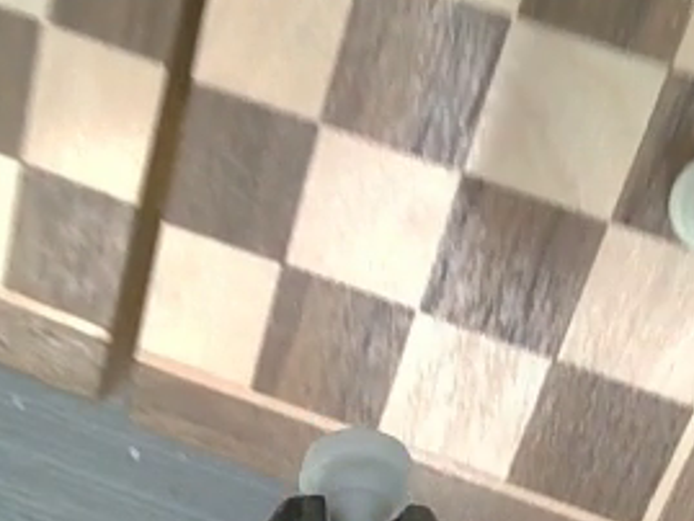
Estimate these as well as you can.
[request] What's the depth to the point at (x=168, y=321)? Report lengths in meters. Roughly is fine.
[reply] 0.25 meters
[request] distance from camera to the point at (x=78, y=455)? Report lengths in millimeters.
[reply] 299 millimeters
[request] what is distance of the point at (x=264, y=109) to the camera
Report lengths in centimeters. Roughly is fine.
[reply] 23 centimeters
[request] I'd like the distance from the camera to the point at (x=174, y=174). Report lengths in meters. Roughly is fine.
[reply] 0.24 meters
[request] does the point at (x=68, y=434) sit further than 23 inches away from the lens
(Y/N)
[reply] N
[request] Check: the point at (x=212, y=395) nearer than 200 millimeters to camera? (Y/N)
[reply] N
